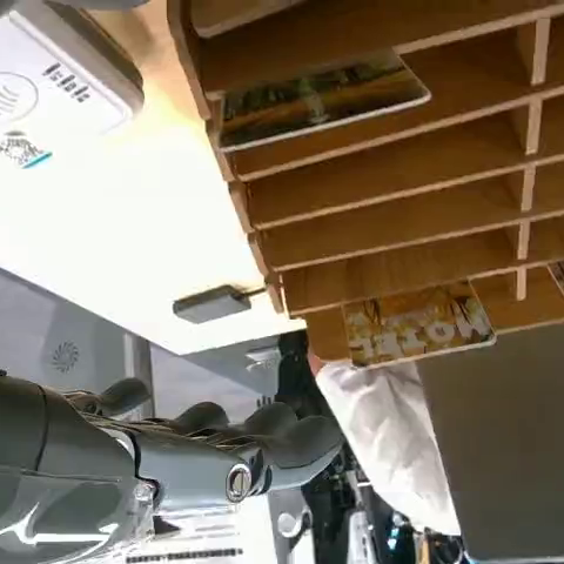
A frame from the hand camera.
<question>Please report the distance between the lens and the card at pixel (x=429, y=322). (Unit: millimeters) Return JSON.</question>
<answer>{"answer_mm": 205}</answer>
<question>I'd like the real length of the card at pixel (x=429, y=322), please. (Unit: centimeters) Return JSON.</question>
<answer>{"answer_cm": 5.3}</answer>
